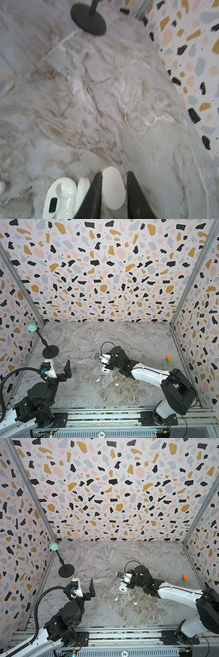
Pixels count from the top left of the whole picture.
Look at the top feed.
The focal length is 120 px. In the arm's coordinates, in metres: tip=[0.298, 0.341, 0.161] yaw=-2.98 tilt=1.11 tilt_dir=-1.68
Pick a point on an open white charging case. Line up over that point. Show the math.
Open white charging case: at (60, 197)
Spot straight below the gripper: (74, 185)
Gap right in the picture ≈ -0.016 m
Gap up in the picture ≈ -0.014 m
Picture right, in the arm's axes = (cos(yaw), sin(yaw)) = (cos(-2.98), sin(-2.98)) = (-0.987, -0.161)
Picture up, in the arm's axes = (-sin(yaw), cos(yaw)) = (0.161, -0.987)
Move = gap right × picture right + gap up × picture up = -0.016 × (-0.987, -0.161) + (-0.014) × (0.161, -0.987) = (0.014, 0.016) m
Target = tip + move = (0.298, 0.341) + (0.014, 0.016) = (0.312, 0.357) m
Length of the move = √(0.014² + 0.016²) = 0.021 m
Lined up before the move (within 0.02 m)? 0.021 ≥ 0.02, so no
